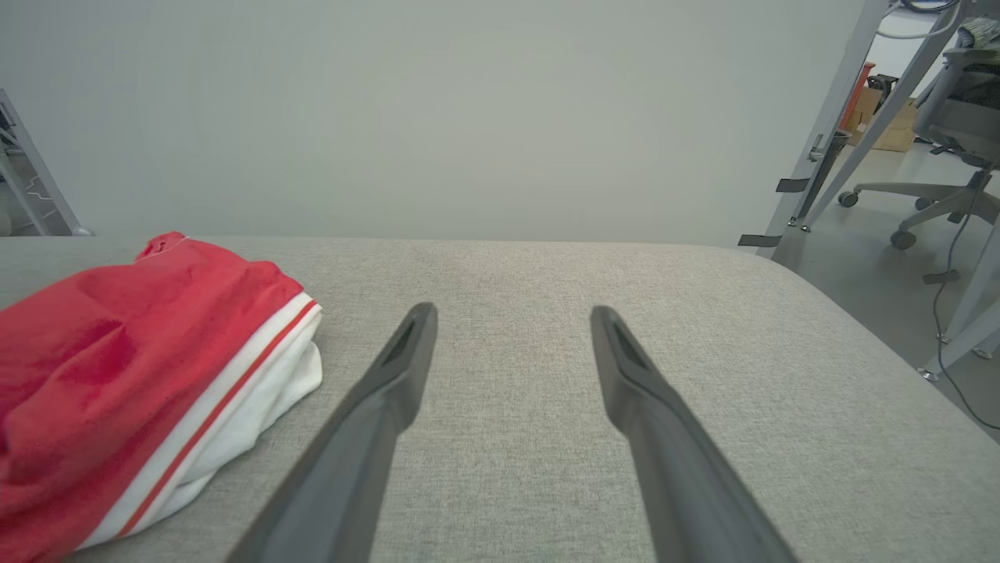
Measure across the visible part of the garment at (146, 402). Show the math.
True size ≈ 10.9 cm
Edge pixels: (87, 269), (190, 501)
Size in the image = √((190 - 87)² + (501 - 269)²) = 254 px
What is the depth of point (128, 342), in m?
0.149
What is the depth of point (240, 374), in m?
0.172
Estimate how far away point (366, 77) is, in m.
0.461
